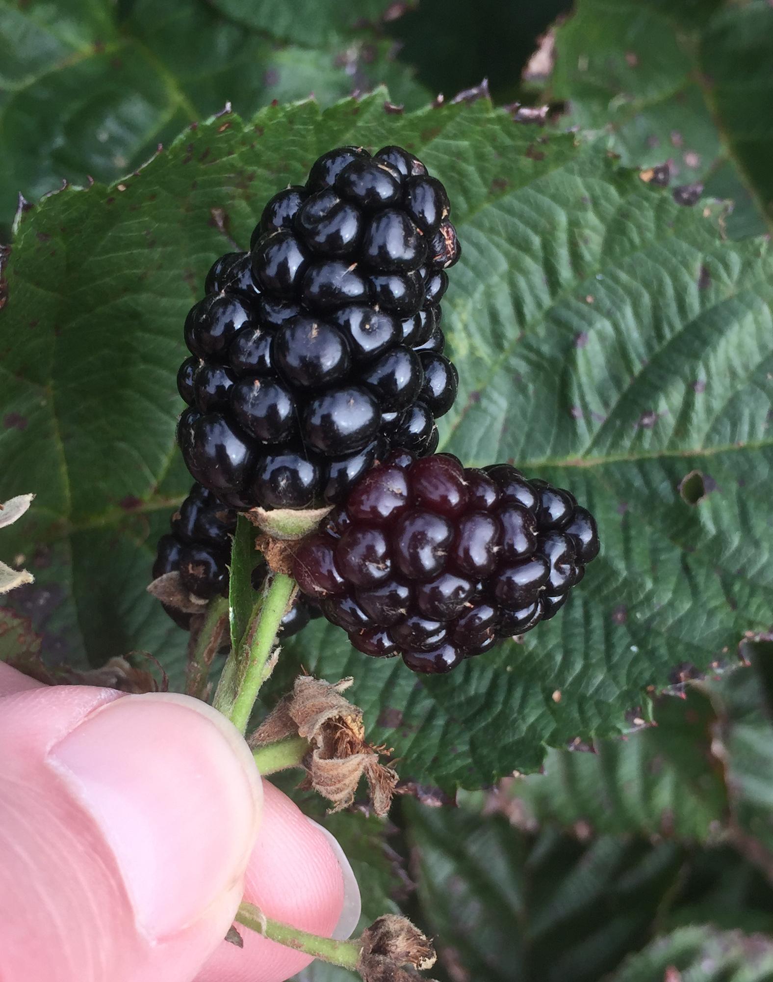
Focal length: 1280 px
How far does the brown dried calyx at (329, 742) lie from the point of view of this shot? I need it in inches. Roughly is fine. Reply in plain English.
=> Along the camera's viewing axis, the brown dried calyx at (329, 742) is 4 inches out.
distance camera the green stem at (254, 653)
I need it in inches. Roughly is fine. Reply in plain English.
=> The camera sees the green stem at (254, 653) at a depth of 4 inches.
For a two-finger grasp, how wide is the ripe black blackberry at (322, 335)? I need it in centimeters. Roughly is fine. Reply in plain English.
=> The ripe black blackberry at (322, 335) is approximately 2 centimeters in width.
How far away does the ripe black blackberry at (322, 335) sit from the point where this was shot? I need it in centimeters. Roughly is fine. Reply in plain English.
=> The z-distance from the camera to the ripe black blackberry at (322, 335) is 9 centimeters.
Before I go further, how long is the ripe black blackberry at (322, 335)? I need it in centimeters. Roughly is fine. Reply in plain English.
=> Tip to tip, the ripe black blackberry at (322, 335) measures about 3 centimeters.
